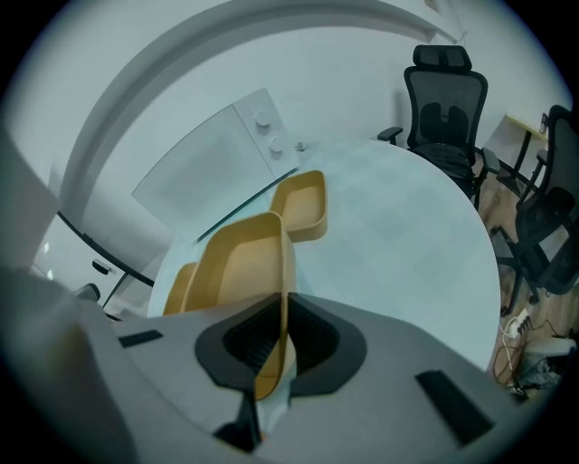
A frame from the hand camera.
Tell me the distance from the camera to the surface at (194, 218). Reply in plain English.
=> Estimated at 14.4 inches.
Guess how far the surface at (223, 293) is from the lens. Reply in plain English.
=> 6.0 inches.
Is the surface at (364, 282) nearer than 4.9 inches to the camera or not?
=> nope
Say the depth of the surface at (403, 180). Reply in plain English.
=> Looks like 8.9 inches.
